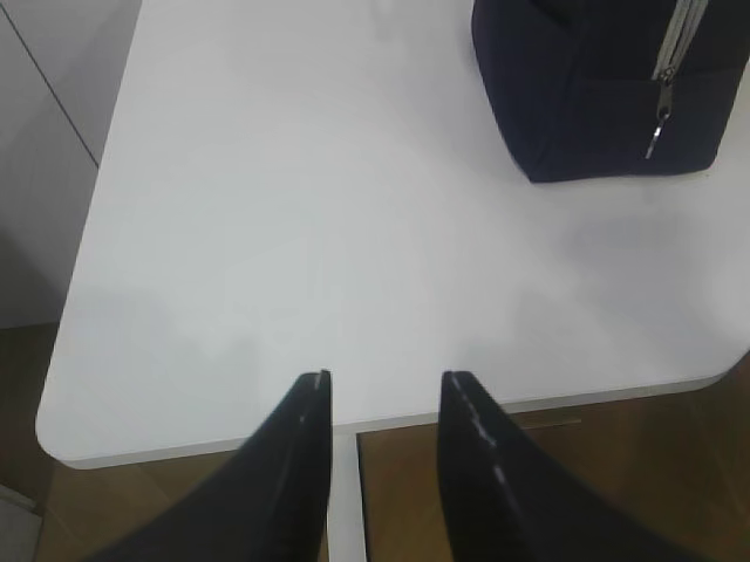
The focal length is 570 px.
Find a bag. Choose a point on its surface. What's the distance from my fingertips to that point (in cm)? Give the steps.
Where the fingertips would meet: at (388, 431), depth ~ 12.0 cm
Bag: at (611, 82), depth ~ 35.2 cm
Ahead = object depth - fingertip depth = 35.2 - 12.0 = 23.2 cm
Right of the fingertips ~ 14.0 cm
Down from the fingertips ~ -14.4 cm
Total distance = sqrt(ahead**2 + right**2 + down**2) = sqrt(23.2**2 + 14.0**2 + (-14.4)**2) = 30.7 cm
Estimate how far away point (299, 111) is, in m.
0.502
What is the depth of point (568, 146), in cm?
39.4
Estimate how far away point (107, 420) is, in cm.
34.0
